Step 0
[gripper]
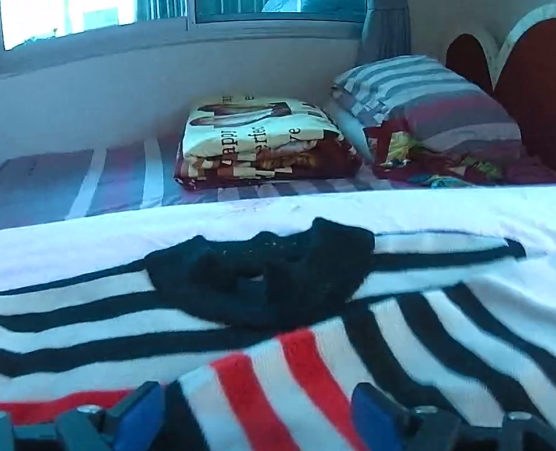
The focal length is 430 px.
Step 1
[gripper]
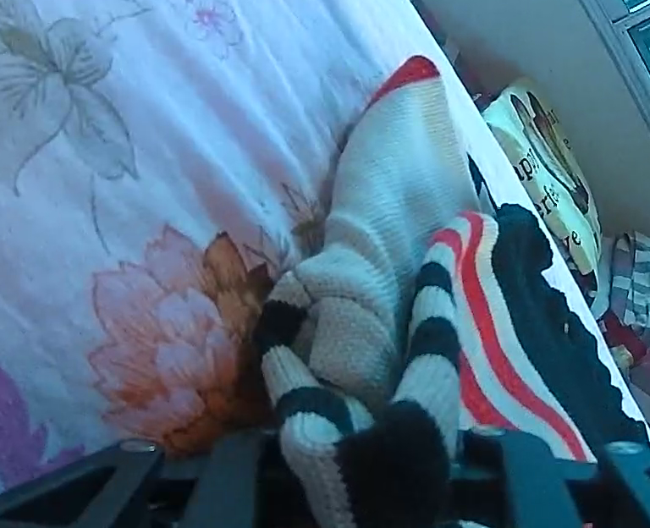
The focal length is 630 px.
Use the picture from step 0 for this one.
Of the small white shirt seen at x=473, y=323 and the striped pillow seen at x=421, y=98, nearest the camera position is the small white shirt.
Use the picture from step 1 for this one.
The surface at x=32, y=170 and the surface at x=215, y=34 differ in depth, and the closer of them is the surface at x=32, y=170.
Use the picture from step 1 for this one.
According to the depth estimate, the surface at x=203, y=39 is 16.8 cm from the camera.
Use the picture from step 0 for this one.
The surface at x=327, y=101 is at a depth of 176.2 cm.
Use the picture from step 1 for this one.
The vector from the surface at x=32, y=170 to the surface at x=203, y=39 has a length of 8.0 cm.
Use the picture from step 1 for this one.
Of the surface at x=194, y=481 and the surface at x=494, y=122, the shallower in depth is the surface at x=194, y=481.
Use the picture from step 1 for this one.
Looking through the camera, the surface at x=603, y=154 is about 171.0 cm away.
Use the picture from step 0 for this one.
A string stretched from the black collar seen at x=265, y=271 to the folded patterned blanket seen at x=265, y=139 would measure 90.5 cm.
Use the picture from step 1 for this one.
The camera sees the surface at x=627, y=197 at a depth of 175.2 cm.
